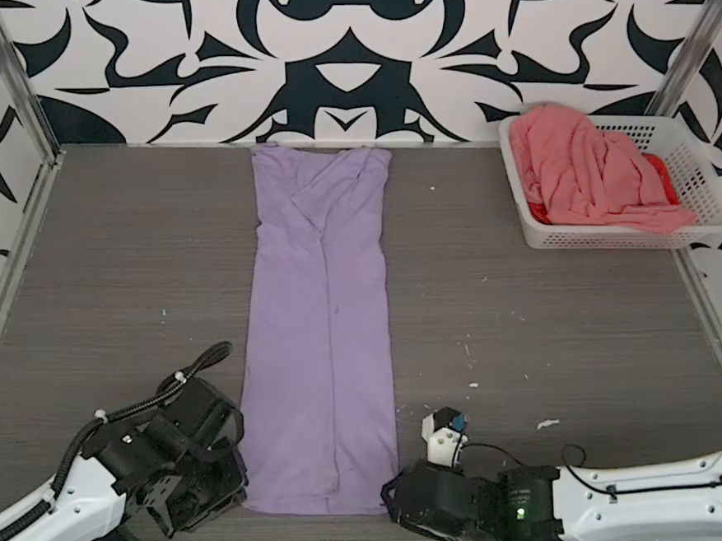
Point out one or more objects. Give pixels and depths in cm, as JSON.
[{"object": "white plastic laundry basket", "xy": [698, 187], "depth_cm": 107.7}, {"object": "red t-shirt", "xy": [670, 190], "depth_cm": 109.1}]
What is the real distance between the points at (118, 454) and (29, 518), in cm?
10.0
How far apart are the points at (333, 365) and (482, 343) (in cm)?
23.6
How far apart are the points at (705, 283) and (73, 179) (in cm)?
118.4
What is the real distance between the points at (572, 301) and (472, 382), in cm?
24.3
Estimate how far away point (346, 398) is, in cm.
90.2
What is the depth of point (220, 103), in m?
1.210
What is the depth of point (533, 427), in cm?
88.5
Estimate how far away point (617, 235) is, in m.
1.028
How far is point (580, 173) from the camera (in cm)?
108.7
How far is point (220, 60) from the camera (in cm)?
113.2
